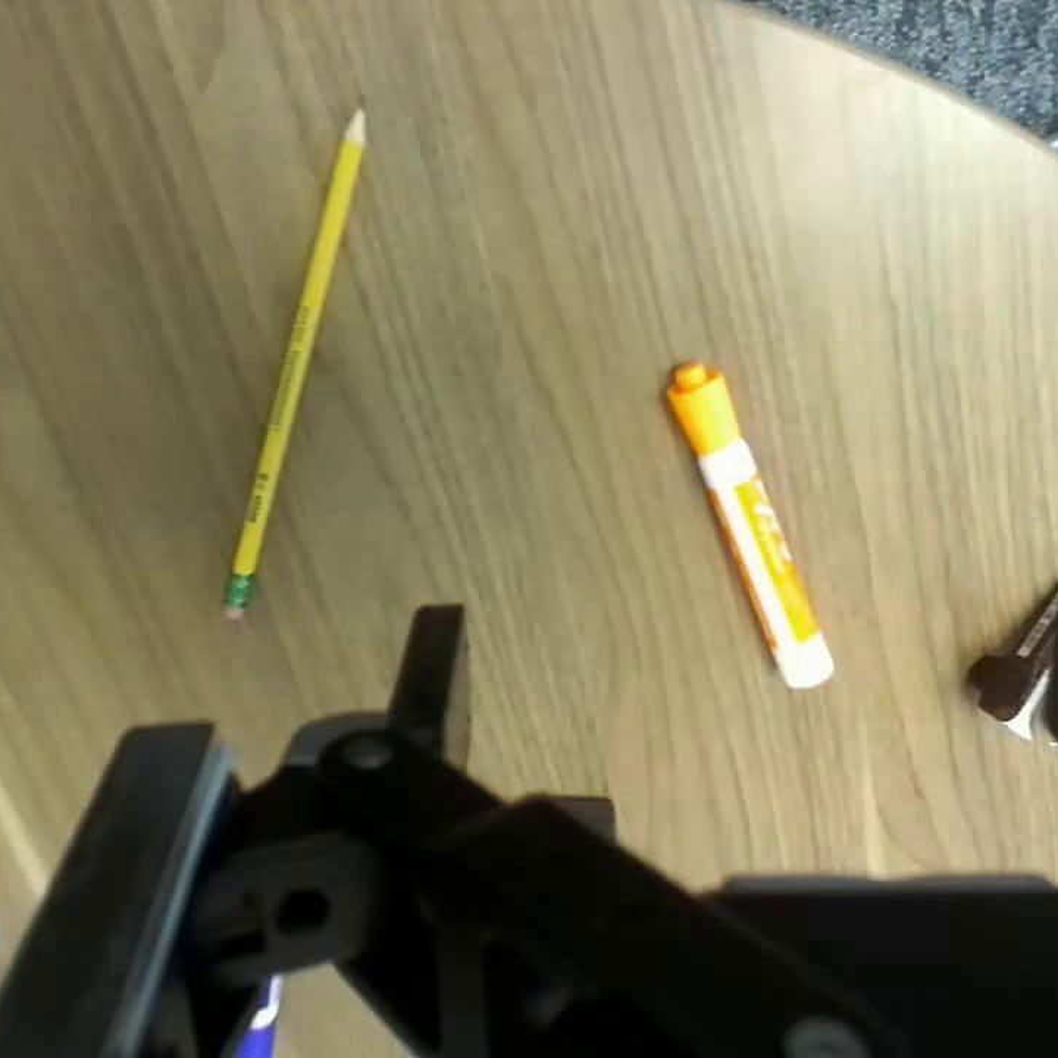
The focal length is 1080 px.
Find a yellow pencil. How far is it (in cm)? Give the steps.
Pixel: (294, 366)
Edge pixels: (231, 617), (361, 108)
Apparent span = sqrt((361 - 231)**2 + (617 - 108)**2) = 525 px
Real span ~ 18.8 cm
Distance from the camera = focal length * real span / apparent span = 1080 * 18.8 / 525 = 38.7 cm
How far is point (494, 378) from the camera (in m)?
0.37
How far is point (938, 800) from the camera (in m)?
0.41
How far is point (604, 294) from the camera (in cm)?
35.6
